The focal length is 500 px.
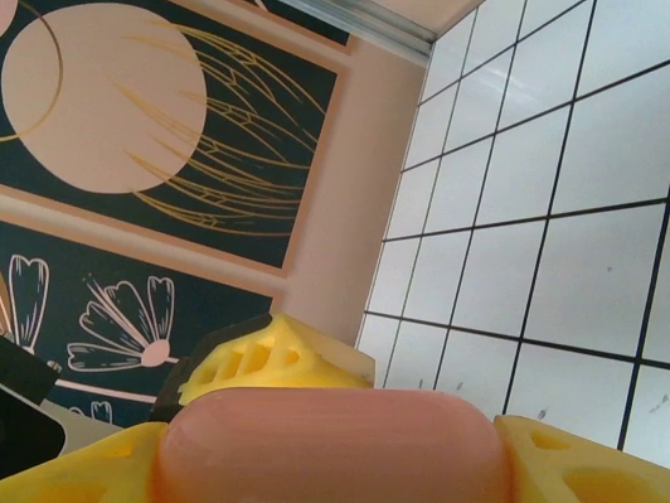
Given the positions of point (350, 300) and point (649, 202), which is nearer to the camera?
point (649, 202)

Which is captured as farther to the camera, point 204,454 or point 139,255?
point 139,255

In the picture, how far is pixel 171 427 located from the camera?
77 mm

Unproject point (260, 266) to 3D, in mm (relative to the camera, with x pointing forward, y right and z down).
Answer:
(707, -107, 22)

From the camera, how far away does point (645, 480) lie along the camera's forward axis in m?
0.068

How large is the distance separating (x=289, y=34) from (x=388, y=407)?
2.446ft

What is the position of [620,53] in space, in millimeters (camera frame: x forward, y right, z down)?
(383, 215, -149)

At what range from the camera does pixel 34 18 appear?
627 millimetres

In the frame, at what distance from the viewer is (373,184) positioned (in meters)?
0.762

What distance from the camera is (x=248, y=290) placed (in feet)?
2.297

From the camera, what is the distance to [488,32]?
58.9cm

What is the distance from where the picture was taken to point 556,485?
0.066 m

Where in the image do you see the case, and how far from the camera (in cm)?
(333, 465), 7.2 cm

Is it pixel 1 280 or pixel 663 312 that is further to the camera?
pixel 1 280

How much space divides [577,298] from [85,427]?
320 millimetres

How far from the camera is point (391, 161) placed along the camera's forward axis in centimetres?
75.3

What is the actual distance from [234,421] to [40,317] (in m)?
0.644

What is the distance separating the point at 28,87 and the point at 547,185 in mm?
619
